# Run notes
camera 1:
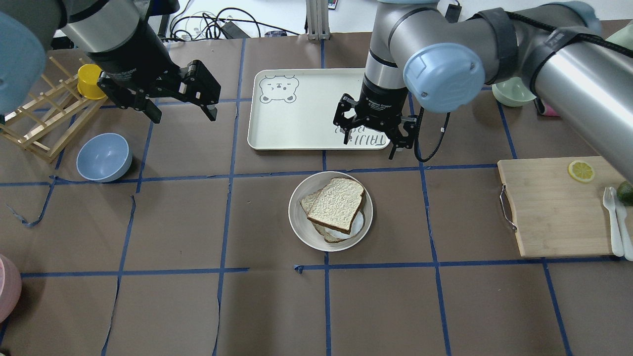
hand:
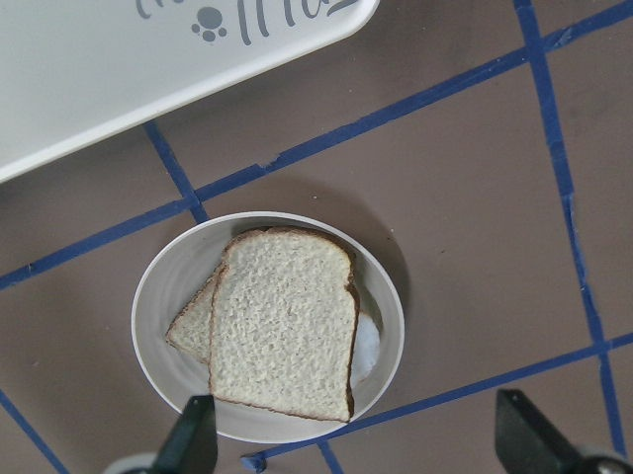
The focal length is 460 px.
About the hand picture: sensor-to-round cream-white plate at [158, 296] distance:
33.6 centimetres.
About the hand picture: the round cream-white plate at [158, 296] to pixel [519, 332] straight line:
27.9 centimetres.
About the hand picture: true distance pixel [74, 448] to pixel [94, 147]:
28.3 centimetres.
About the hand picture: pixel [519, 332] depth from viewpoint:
36.2 centimetres.
